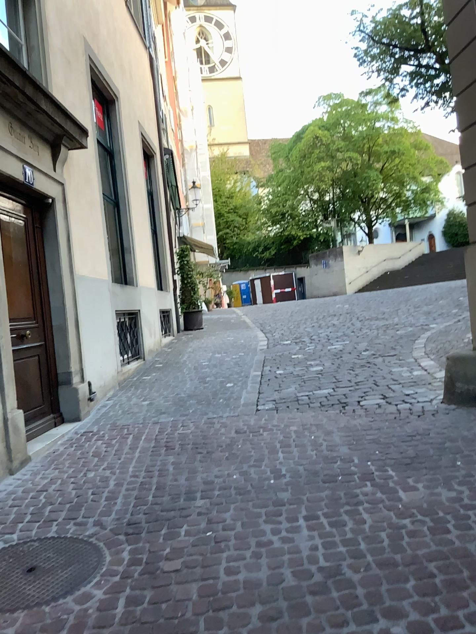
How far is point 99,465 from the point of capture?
13.1 feet

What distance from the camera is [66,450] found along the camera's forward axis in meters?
4.41

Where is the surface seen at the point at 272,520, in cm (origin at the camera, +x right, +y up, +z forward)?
(19, -114, 288)

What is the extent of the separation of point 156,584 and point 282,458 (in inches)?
61.1

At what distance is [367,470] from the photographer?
3.39 m

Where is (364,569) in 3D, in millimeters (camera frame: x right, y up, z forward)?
(557, -1135, 2309)

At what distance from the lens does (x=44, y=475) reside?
386cm

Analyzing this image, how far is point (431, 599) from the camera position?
6.79 feet

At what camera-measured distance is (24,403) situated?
4719 mm

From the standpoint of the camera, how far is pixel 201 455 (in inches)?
158

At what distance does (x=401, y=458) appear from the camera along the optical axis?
3.55 m

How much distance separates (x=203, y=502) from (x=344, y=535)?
3.10 feet

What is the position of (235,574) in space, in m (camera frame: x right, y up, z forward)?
(-0.01, -1.20, 2.40)

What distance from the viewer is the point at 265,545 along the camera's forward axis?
2.63 meters

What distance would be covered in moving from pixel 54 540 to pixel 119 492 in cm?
62
